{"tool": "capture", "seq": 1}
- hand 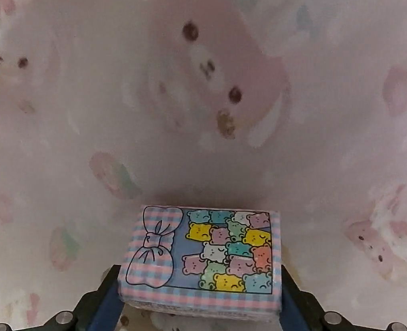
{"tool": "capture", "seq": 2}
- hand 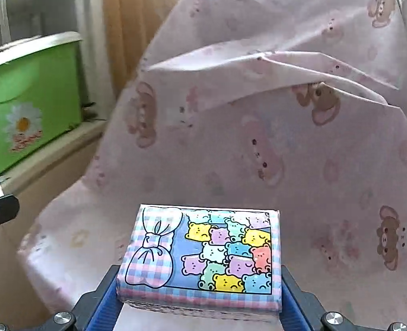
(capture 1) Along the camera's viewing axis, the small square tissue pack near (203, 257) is 10.1 centimeters out.
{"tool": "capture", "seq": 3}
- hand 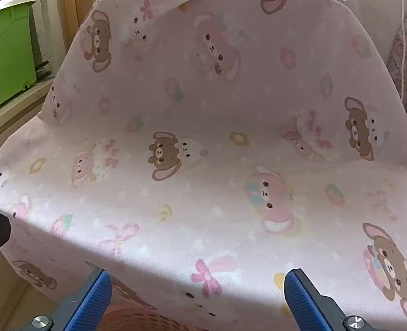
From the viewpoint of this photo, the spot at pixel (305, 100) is 28.5 centimeters away.
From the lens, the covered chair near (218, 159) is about 27.0 centimeters away.
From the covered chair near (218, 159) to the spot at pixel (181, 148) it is 4.8 centimeters.
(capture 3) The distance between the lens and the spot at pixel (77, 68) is 32.3 centimeters.
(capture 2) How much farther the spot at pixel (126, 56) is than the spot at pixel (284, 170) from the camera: 47.6 centimeters.
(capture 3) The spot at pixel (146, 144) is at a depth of 29.6 centimeters.
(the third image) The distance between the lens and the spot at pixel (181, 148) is 28.8 centimeters.
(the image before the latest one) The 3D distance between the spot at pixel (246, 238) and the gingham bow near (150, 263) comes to 4.4 centimeters.
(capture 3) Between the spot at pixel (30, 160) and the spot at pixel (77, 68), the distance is 15.3 centimeters.
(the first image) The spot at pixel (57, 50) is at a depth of 8.5 centimeters.
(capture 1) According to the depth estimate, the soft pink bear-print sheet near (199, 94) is 9.5 centimeters from the camera.
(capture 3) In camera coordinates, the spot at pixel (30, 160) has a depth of 28.6 centimeters.
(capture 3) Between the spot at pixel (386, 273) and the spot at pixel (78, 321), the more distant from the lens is the spot at pixel (386, 273).
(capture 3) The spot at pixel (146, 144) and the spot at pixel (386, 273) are 29.1 centimeters apart.
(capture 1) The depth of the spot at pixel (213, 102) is 9.7 centimeters.
